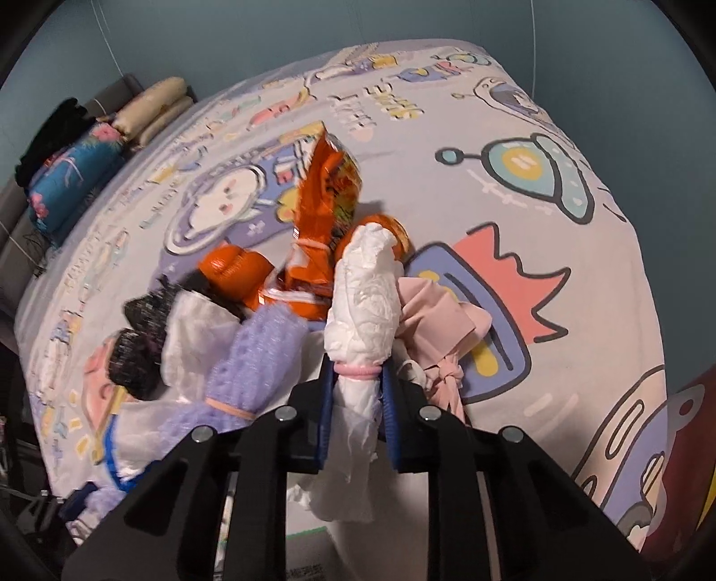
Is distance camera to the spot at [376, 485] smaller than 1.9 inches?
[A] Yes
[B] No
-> [B] No
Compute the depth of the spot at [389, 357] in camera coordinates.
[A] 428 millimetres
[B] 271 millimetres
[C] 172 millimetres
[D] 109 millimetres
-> [D] 109 millimetres
